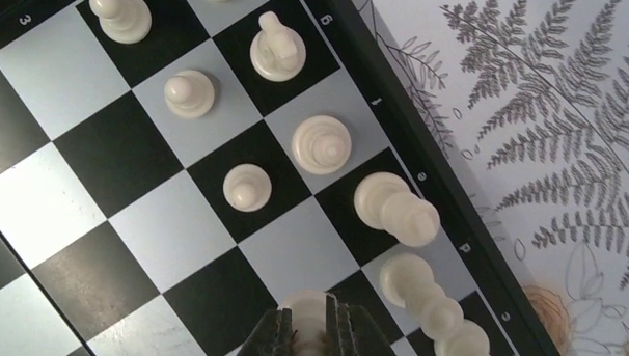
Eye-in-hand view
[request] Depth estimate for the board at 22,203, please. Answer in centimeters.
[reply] Roughly 14.6 cm from the viewpoint.
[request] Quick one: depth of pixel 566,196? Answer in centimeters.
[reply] The depth is 18.3 cm.
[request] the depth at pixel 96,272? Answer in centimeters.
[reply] About 15.1 cm from the camera.
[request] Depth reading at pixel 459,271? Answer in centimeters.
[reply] It's roughly 16.4 cm from the lens.
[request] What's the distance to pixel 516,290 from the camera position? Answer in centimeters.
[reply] Looks like 16.7 cm.
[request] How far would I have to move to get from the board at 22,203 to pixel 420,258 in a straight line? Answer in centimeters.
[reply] About 13.7 cm.
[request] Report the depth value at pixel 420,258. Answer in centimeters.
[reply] 15.8 cm.
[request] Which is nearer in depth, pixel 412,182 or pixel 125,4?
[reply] The nearer one is pixel 125,4.
